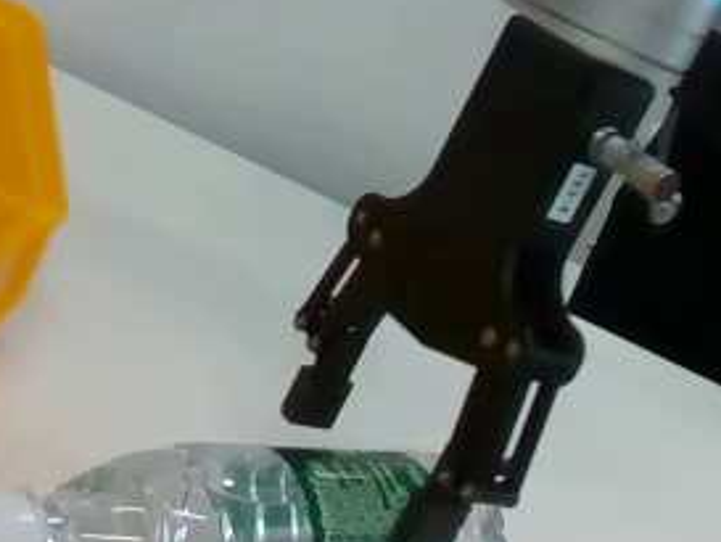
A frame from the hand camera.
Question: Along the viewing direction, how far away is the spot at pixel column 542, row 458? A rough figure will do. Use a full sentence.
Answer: In this image, the depth of the spot at pixel column 542, row 458 is roughly 68 cm.

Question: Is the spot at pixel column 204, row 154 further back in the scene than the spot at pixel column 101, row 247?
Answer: Yes

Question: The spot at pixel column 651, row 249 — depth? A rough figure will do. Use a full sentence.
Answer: The spot at pixel column 651, row 249 appears at a camera distance of 108 cm.

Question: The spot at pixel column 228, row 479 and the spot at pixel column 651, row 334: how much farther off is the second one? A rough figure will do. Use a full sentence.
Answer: The additional distance from the camera to the spot at pixel column 651, row 334, beyond the spot at pixel column 228, row 479, is 64 cm.

